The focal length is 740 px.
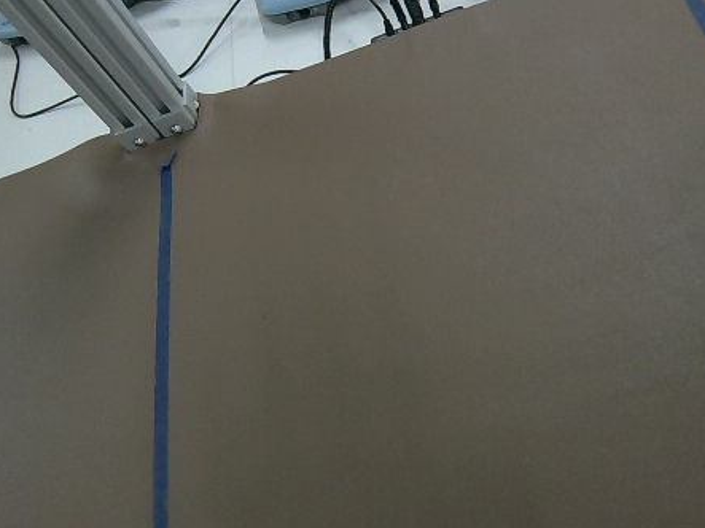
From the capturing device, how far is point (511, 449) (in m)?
0.382

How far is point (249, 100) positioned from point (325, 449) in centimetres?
29.6

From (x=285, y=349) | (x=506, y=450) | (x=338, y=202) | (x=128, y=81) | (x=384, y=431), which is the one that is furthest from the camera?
(x=128, y=81)

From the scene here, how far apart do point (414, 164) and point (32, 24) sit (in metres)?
0.271

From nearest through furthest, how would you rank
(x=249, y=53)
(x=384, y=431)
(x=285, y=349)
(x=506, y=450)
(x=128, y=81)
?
(x=506, y=450) < (x=384, y=431) < (x=285, y=349) < (x=128, y=81) < (x=249, y=53)

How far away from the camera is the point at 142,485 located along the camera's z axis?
0.449 m

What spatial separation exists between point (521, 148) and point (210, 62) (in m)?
0.445

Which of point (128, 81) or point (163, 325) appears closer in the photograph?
point (163, 325)

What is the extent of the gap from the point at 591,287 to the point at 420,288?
3.94 inches

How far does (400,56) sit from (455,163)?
0.384 ft

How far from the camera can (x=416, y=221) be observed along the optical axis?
1.554 feet

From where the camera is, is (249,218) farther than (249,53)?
No

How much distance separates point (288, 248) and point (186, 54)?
16.48 inches

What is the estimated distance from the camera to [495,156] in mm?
477

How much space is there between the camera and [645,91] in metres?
0.461

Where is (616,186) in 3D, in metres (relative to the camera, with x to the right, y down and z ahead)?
(0.158, -0.046, 0.435)

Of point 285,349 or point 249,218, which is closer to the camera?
point 285,349

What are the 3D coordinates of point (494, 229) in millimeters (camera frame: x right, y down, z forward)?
(87, -21, 450)

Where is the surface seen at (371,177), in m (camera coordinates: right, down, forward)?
(0.013, -0.060, 0.505)

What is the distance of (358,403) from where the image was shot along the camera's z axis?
1.395 ft

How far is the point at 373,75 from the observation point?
55.3cm

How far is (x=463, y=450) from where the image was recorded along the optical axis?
39.0 centimetres

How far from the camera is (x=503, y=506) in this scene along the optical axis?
369 mm
